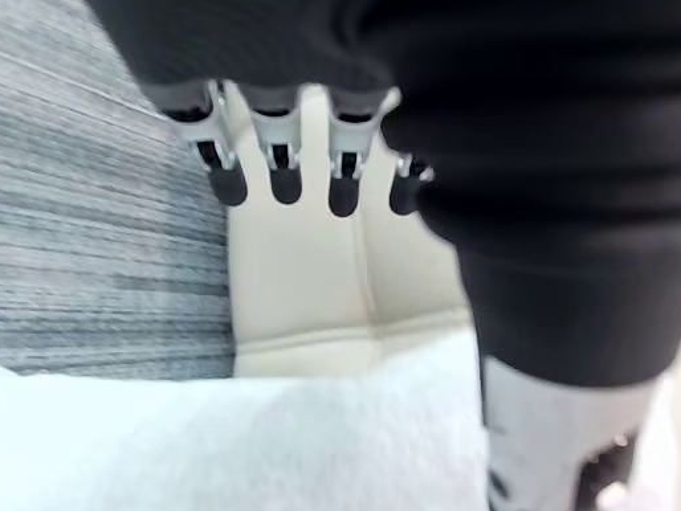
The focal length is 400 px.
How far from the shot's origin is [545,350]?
5.6 cm

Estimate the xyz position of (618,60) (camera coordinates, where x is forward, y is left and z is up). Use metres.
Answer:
(0.042, -0.028, 0.020)

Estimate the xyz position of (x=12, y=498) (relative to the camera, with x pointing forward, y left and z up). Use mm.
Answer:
(95, 82, -61)

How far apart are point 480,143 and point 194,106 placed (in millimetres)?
82

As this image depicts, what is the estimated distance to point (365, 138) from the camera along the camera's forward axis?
0.138 metres

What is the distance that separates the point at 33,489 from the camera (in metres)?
0.095

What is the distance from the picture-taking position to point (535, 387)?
0.060m

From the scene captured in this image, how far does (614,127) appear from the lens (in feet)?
0.141

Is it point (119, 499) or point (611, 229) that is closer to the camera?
point (611, 229)

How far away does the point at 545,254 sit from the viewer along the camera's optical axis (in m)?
0.050

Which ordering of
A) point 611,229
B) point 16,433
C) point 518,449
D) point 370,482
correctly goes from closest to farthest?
point 611,229 → point 518,449 → point 370,482 → point 16,433

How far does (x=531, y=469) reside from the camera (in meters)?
0.068

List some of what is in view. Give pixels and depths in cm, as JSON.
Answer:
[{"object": "cushion", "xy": [164, 474], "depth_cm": 9.0}]

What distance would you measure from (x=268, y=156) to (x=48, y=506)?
123mm

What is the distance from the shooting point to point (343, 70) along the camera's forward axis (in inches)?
2.68

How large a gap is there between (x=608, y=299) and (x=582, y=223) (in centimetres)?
1.1

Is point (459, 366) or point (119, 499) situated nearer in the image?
point (119, 499)

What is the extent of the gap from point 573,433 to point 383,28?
0.064 meters
